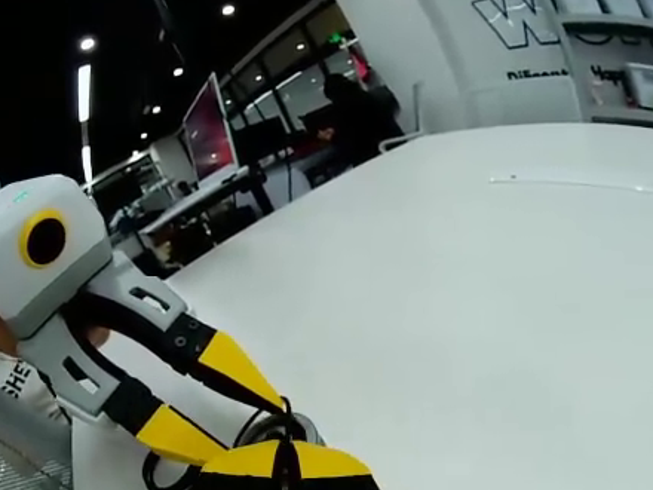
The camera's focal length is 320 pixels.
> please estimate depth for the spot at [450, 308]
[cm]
19.7 cm
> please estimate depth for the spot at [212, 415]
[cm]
17.1 cm
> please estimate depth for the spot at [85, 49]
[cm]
175.8 cm
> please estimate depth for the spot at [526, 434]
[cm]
9.8 cm
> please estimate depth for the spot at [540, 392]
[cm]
11.3 cm
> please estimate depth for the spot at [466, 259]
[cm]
24.4 cm
